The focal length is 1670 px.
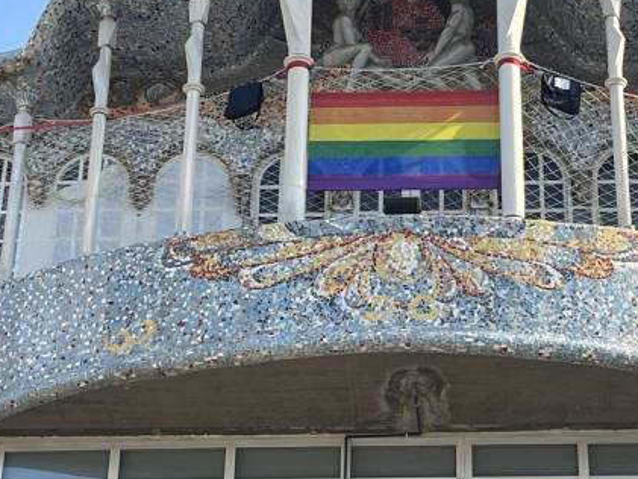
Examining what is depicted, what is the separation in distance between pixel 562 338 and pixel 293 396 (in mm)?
2670

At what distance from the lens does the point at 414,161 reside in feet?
49.5

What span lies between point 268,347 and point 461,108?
3099 millimetres

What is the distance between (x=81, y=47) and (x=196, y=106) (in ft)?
7.80

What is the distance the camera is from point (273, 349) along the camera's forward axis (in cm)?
1354

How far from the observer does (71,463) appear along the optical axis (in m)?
15.4

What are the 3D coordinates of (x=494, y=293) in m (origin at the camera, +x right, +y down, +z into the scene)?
(1.42, 0.44, 13.50)

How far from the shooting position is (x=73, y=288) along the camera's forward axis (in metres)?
14.7

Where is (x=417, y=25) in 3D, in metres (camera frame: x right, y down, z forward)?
(1.04, -2.27, 17.60)

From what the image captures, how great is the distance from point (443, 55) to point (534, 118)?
114cm

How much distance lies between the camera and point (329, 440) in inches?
599

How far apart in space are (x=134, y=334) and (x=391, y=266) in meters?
2.27

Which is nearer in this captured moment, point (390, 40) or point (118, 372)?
point (118, 372)

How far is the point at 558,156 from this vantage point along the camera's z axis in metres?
17.0

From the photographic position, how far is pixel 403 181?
15.0 meters

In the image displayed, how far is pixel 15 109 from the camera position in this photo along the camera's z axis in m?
17.3

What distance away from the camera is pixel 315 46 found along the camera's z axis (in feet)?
58.8

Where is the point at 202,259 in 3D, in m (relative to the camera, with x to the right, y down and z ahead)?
(-0.98, 0.17, 14.19)

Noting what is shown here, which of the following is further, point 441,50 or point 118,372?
point 441,50

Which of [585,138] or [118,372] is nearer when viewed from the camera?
[118,372]

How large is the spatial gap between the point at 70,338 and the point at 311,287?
7.33ft
